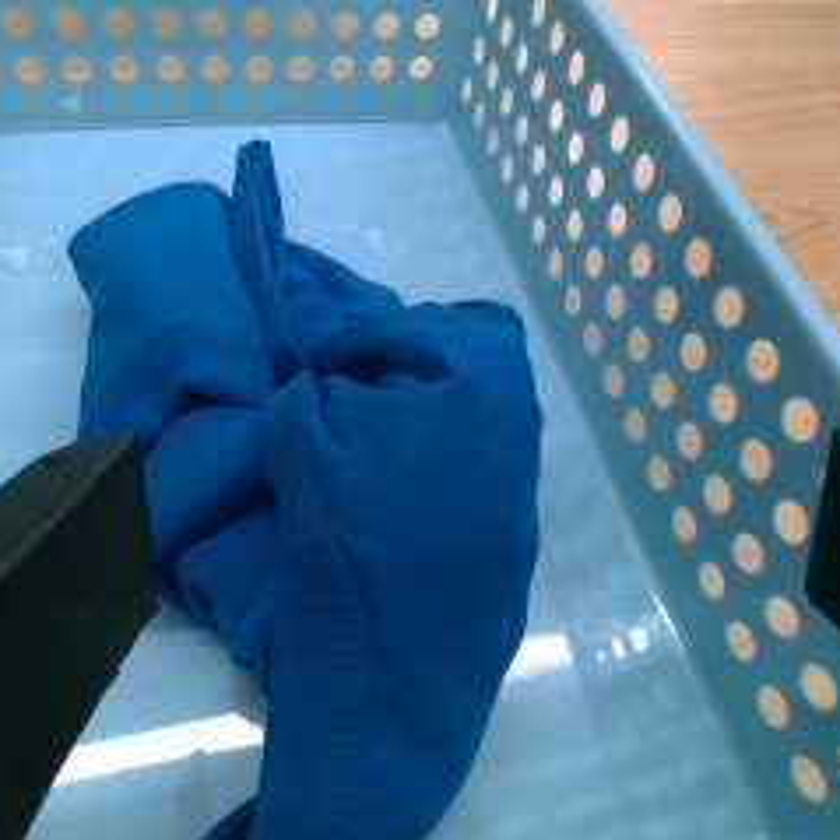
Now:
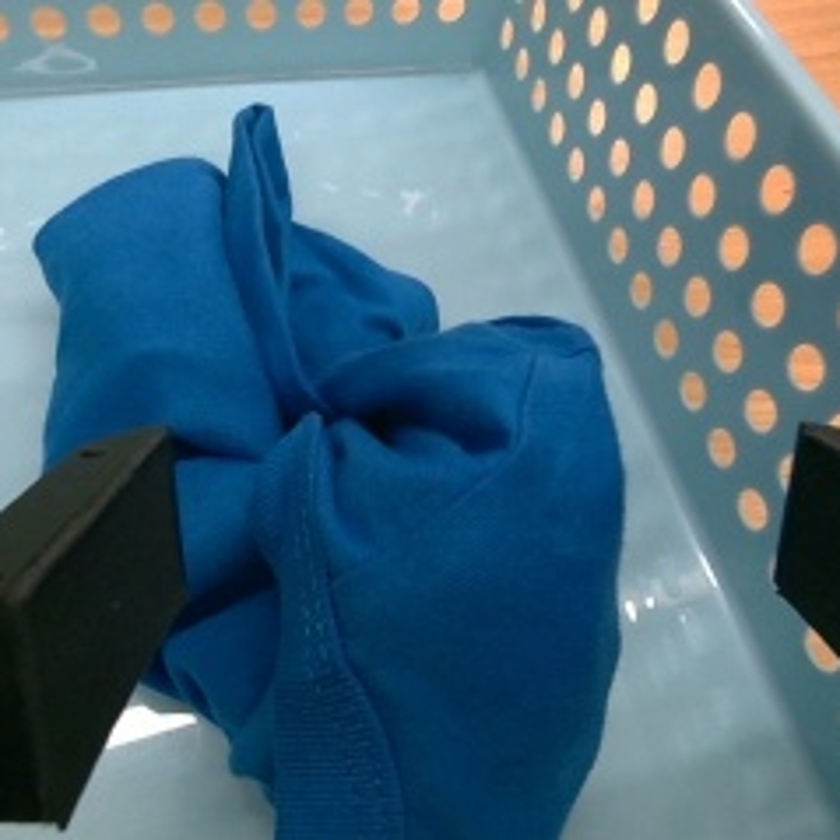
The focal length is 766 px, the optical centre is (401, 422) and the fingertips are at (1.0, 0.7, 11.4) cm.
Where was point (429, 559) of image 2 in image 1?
[392, 451]
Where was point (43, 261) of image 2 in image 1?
[77, 262]
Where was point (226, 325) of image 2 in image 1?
[235, 306]
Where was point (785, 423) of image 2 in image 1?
[679, 398]
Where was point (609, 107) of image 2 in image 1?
[548, 150]
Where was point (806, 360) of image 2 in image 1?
[693, 345]
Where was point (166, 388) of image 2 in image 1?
[190, 350]
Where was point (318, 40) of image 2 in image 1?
[306, 91]
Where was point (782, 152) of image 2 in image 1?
[671, 184]
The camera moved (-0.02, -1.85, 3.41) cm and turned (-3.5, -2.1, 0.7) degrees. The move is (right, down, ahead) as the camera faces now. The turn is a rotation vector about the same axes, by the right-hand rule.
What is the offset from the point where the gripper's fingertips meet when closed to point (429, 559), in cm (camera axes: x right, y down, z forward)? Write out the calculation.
In image 1: (392, 451)
Lens distortion: small
With the camera's turn undone = (392, 451) rotated by (3.5, 2.1, -0.7) degrees = (420, 404)
Disparity in y = 404 - 559 = -155 px
Pixels from centre = 404 - 422 = -18 px
Depth = (focal length * move down - pixels from centre * move ahead) / disparity = (766 * (-1.85) - (-18) * 3.41) / (-155) = (-1417.1 - (-61.38)) / (-155) = -1355.72 / (-155) = 8.7 cm
Right of the camera = (x - centre x) * depth / focal length = (429 - 401) * 8.7 / 766 = 0.3 cm
Down from the camera = (y - centre y) * depth / focal length = (559 - 422) * 8.7 / 766 = 1.6 cm
Offset = (right, down, depth) - fingertips = (0.3, 1.6, 8.7) - (1.0, 0.7, 11.4) = (-0.7, 0.9, -2.7) cm
Between the fingers? maybe
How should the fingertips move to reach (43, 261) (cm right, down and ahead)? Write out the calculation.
In image 1: (77, 262)
Lens distortion: small
With the camera's turn undone = (77, 262) rotated by (3.5, 2.1, -0.7) degrees = (103, 219)
Disparity in x = 103 - 43 = 60 px
Pixels from centre = 103 - 401 = -298 px
Depth = (focal length * move right - pixels from centre * move ahead) / disparity = (766 * (-0.02) - (-298) * 3.41) / 60 = (-15.32 - (-1016.18)) / 60 = 1000.86 / 60 = 16.7 cm
Right of the camera = (x - centre x) * depth / focal length = (43 - 401) * 16.7 / 766 = -7.8 cm
Down from the camera = (y - centre y) * depth / focal length = (261 - 422) * 16.7 / 766 = -3.5 cm
Offset = (right, down, depth) - fingertips = (-7.8, -3.5, 16.7) - (1.0, 0.7, 11.4) = (-8.8, -4.2, 5.3) cm
Between the fingers? no
